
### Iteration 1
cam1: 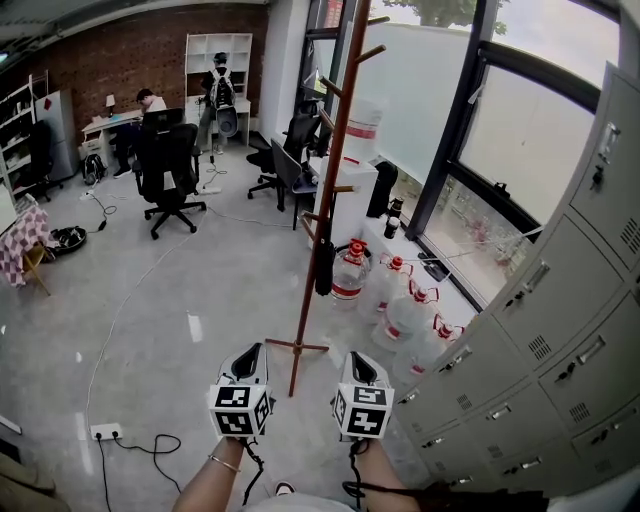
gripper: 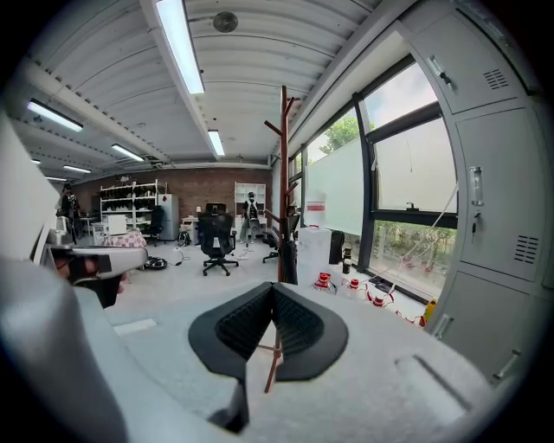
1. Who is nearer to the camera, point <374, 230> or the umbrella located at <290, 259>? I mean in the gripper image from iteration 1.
The umbrella located at <290, 259>.
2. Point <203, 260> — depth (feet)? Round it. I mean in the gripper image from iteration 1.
8 ft.

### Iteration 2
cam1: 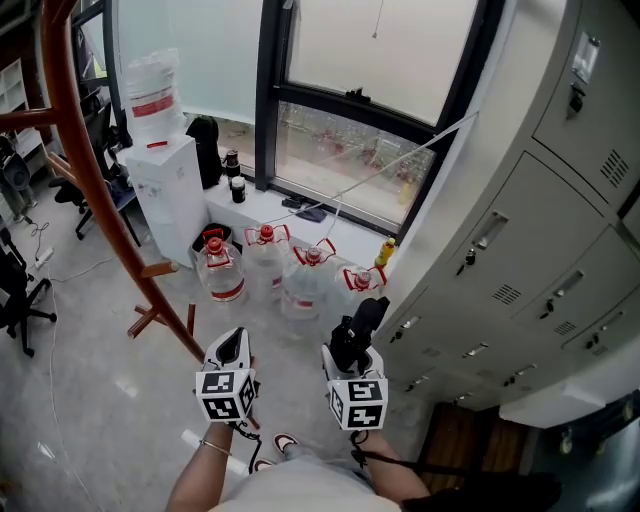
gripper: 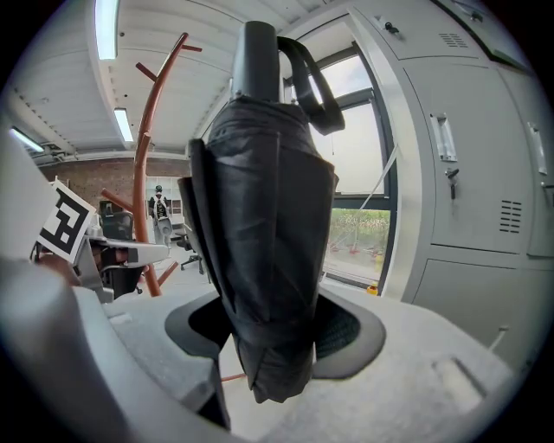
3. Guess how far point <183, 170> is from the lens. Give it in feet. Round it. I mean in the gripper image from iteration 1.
12 ft.
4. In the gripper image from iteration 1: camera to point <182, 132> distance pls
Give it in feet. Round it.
7 ft.
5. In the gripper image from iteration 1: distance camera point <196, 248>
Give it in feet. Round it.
10 ft.
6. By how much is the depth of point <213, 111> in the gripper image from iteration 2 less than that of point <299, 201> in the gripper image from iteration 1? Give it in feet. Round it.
4 ft.
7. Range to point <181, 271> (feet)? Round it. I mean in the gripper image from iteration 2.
6 ft.
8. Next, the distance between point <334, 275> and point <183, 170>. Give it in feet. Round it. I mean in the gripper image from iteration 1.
17 ft.
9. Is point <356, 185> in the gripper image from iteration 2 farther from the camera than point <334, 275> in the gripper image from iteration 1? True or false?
False.
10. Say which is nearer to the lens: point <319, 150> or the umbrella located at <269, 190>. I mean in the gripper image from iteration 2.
The umbrella located at <269, 190>.
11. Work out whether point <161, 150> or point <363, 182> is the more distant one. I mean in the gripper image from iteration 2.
Point <161, 150>.
